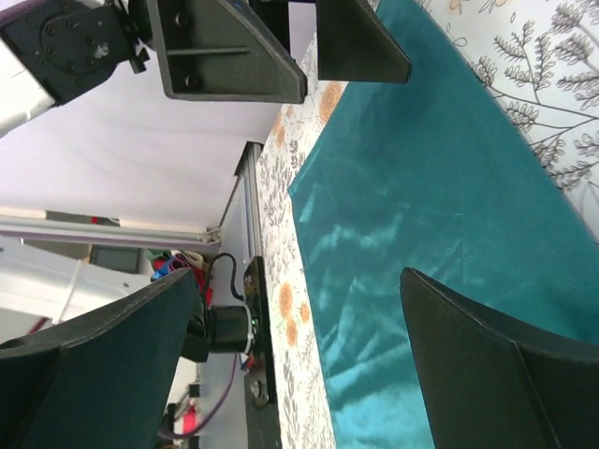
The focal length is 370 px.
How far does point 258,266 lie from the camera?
51.3cm

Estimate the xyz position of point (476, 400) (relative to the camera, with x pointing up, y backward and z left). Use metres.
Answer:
(-0.040, -0.084, -0.041)

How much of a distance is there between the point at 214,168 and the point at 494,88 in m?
0.56

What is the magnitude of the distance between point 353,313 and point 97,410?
0.23 m

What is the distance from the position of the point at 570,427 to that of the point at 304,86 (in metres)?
0.15

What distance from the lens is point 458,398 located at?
95mm

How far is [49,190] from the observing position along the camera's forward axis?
0.67 metres

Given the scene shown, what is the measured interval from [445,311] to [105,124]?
1.971 feet

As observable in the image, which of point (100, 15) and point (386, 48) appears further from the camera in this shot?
point (100, 15)

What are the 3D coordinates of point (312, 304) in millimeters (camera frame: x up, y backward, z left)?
(-72, -351, -12)

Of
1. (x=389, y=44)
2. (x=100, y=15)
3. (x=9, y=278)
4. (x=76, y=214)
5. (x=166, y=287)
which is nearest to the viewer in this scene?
(x=166, y=287)

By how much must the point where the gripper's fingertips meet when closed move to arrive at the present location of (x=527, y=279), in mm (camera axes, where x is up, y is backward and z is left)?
(-3, -11, -101)

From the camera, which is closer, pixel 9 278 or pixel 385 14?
pixel 385 14

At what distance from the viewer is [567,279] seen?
0.476 feet

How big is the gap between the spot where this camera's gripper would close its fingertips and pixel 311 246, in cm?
21.9

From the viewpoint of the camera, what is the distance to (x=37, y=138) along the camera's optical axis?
56.8 centimetres

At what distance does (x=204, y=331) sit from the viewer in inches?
17.47

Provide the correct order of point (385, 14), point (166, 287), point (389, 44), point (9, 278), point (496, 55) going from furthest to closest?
1. point (9, 278)
2. point (385, 14)
3. point (389, 44)
4. point (496, 55)
5. point (166, 287)

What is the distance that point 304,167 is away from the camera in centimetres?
39.7

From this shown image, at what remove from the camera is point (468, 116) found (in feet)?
0.66

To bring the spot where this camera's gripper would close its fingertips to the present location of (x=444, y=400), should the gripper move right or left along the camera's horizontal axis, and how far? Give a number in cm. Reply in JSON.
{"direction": "right", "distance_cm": 4.2}

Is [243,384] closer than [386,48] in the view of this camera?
No

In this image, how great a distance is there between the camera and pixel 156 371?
0.11 m

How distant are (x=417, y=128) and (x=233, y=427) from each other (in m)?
0.52

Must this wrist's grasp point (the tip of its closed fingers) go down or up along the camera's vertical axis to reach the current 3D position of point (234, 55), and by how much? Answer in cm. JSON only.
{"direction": "up", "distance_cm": 10.3}

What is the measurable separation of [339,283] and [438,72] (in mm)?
174

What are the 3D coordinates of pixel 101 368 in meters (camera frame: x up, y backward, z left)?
(-0.030, -0.080, 0.043)
